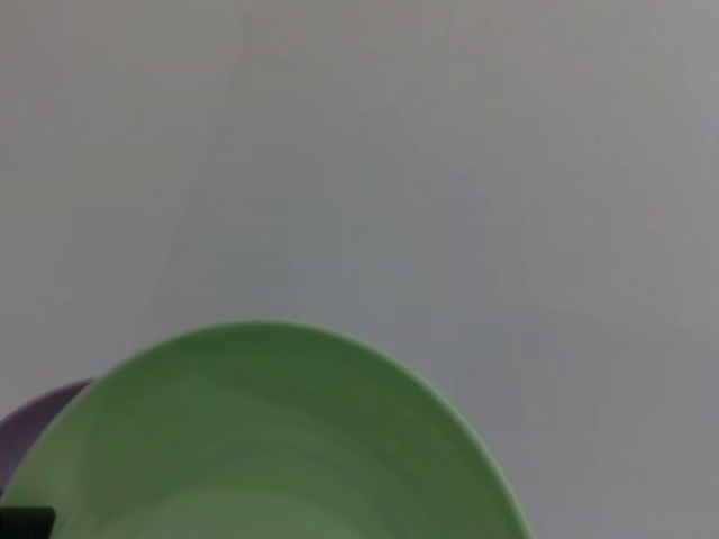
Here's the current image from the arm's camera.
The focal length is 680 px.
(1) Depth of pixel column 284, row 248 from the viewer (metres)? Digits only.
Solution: 0.56
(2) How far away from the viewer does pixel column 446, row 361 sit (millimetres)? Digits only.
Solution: 513
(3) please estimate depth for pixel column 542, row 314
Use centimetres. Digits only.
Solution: 50
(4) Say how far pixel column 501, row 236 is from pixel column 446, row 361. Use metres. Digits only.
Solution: 0.10
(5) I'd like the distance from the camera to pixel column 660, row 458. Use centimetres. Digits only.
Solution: 46
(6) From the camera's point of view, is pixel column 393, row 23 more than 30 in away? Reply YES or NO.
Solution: NO
